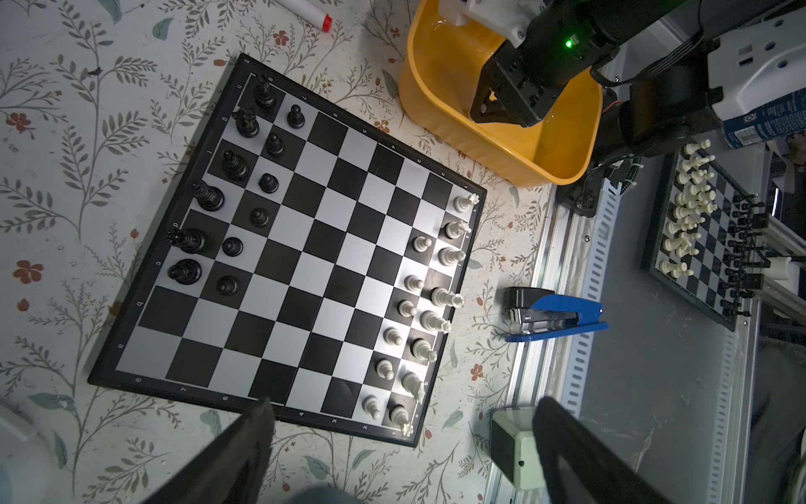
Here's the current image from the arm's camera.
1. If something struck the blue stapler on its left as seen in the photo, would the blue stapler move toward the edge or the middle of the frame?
the edge
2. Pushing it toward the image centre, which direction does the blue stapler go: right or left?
left
